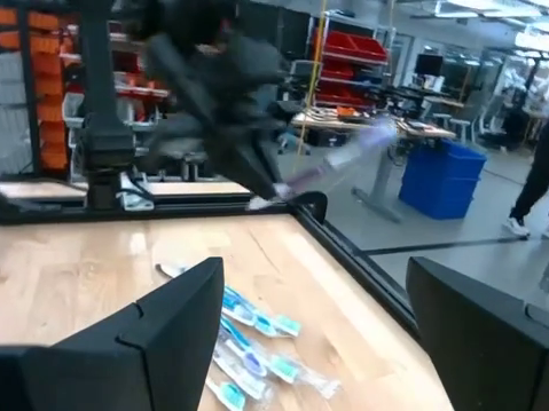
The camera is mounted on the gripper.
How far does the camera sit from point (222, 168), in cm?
Estimated at 35.3 centimetres.
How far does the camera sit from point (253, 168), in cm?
Estimated at 34.3 centimetres.
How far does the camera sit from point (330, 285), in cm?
Estimated at 56.3 centimetres.
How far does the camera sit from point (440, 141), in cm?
Estimated at 325.0 centimetres.
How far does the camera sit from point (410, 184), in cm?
Estimated at 343.5 centimetres.
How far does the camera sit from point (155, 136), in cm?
Estimated at 29.9 centimetres.
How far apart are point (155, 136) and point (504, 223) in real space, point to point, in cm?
About 382.9 centimetres apart.
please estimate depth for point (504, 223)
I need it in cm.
Roughly 339.3 centimetres.
